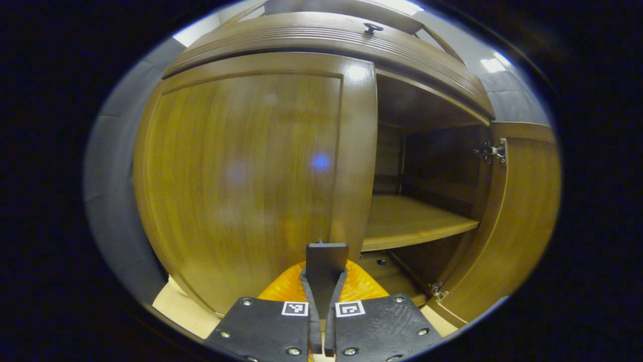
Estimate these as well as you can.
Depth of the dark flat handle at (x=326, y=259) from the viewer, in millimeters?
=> 104
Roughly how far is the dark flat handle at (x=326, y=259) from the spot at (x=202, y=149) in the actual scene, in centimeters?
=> 14.2
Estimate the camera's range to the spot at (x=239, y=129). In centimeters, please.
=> 11.0
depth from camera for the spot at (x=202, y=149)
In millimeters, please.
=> 107
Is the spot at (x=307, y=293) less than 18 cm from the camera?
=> Yes
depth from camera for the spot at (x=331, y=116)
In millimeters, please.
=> 118
